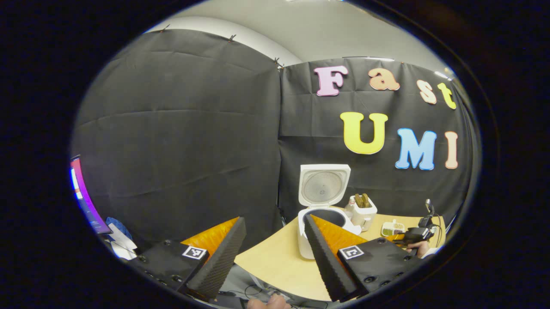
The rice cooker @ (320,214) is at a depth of 27 inches.
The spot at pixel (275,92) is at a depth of 45 inches.
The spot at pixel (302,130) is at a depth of 44 inches.
